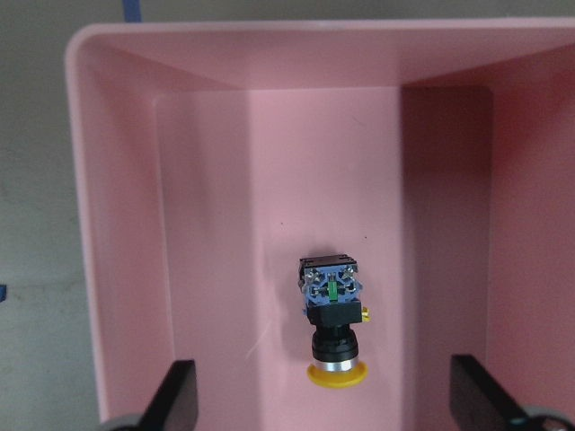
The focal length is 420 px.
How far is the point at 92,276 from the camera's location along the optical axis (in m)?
0.171

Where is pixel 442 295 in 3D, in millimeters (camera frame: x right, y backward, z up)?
(106, -286, -54)

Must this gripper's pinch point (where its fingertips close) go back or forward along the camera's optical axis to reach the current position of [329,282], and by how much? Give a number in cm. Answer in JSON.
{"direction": "forward", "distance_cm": 9.0}

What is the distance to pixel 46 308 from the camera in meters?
0.269

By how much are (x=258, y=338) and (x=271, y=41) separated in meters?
0.187

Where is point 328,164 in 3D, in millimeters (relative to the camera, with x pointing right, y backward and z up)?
(26, -269, 34)

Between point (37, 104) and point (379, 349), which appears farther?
point (379, 349)

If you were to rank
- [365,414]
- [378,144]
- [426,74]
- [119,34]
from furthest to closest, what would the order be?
1. [365,414]
2. [378,144]
3. [426,74]
4. [119,34]

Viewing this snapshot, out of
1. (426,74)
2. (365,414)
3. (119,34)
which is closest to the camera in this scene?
(119,34)

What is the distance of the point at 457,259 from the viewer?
284 mm

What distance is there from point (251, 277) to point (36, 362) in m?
0.152

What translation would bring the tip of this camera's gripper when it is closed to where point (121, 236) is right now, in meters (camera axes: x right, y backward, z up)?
(-0.093, -0.040, 0.048)

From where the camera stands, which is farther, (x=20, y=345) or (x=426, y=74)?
(x=20, y=345)

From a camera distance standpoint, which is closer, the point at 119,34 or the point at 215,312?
the point at 119,34

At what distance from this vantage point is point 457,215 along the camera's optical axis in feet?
0.917

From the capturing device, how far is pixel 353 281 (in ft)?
0.825

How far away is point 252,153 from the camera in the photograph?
10.37 inches

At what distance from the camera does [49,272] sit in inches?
10.48

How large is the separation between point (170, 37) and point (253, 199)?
0.121m

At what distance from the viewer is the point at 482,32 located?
17.6 cm

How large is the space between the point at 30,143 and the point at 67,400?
0.171 metres

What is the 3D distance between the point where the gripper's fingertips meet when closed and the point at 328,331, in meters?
0.094

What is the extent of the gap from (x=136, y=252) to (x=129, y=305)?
28mm

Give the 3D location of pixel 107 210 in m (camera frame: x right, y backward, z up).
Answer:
(-0.081, -0.186, 0.003)

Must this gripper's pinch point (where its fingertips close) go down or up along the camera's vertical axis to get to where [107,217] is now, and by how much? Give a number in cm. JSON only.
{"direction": "up", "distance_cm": 5.7}

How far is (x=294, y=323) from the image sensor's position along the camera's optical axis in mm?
281

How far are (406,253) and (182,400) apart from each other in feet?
0.629
